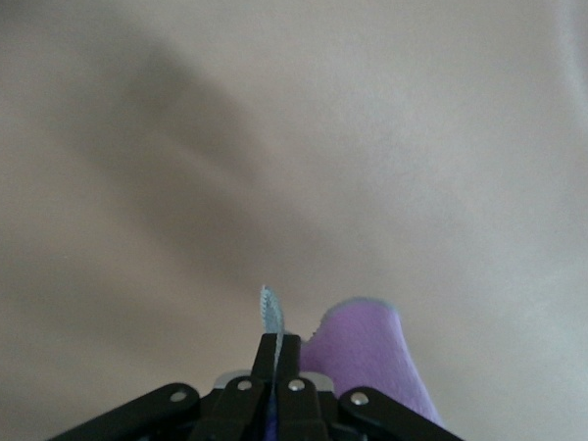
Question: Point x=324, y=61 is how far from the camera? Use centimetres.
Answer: 32.8 centimetres.

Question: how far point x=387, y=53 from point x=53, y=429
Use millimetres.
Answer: 640 millimetres.

